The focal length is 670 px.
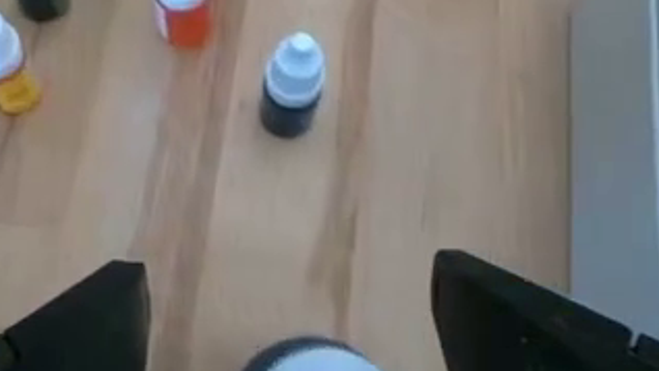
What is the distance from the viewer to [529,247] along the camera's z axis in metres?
0.231

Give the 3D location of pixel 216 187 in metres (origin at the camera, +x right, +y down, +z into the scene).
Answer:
(-0.038, 0.001, 0.220)

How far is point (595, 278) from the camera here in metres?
0.207

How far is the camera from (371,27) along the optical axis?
0.249 meters

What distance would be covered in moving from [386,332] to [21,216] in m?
0.122

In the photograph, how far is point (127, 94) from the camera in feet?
0.740

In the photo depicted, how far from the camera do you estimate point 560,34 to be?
0.853ft

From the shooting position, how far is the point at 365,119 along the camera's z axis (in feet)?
0.776

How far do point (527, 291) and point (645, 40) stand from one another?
12.9 cm

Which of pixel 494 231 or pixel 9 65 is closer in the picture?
pixel 9 65

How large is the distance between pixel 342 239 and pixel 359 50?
70 mm

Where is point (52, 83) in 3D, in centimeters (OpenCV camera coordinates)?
(-9.7, -3.5, 22.3)

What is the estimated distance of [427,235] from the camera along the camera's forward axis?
0.744 ft

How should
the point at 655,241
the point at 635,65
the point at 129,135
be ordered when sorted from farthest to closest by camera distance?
the point at 129,135, the point at 635,65, the point at 655,241

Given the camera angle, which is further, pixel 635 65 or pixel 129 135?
pixel 129 135

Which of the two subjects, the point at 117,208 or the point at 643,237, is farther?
the point at 117,208

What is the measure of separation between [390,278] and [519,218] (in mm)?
49

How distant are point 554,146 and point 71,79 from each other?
16.9cm

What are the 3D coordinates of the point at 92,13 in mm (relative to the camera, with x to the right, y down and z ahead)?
(-86, -63, 234)

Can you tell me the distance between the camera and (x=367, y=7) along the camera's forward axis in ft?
0.826

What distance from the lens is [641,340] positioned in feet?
0.264

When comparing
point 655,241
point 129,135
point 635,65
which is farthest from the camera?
point 129,135

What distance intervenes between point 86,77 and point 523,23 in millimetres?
161
